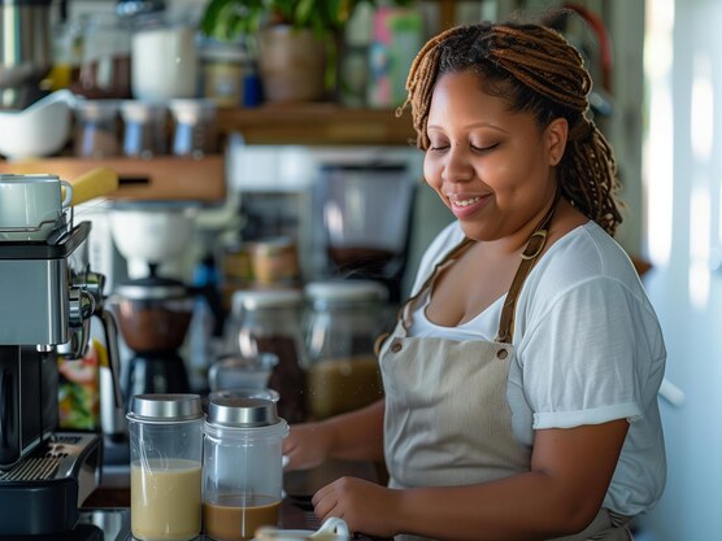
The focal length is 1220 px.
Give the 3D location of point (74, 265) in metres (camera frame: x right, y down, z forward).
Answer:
(-0.30, -0.01, 1.26)

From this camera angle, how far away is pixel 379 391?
1.54 m

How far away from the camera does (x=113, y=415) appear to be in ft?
5.91

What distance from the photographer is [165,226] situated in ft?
7.52

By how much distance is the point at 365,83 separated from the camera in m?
2.74

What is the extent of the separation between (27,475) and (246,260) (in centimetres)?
186

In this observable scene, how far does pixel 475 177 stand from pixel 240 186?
3.23 metres

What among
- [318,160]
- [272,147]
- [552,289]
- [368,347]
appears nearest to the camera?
[552,289]

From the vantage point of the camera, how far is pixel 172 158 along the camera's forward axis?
2.44 metres

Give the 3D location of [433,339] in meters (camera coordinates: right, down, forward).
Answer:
(0.08, 0.08, 1.34)

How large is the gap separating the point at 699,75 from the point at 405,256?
0.97m

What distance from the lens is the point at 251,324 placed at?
2403 millimetres

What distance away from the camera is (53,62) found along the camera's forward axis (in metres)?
2.46

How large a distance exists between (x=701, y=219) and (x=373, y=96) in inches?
41.3

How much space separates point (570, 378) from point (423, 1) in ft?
6.30

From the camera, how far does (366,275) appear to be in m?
2.93

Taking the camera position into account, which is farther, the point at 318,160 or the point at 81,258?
the point at 318,160

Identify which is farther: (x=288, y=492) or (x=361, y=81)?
(x=361, y=81)

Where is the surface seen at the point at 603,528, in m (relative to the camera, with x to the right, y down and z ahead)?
(0.26, 0.27, 1.29)

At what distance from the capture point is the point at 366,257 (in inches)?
116

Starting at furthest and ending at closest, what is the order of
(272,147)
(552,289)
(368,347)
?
(272,147), (368,347), (552,289)

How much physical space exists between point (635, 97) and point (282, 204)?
113 centimetres

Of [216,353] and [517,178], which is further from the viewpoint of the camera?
[216,353]
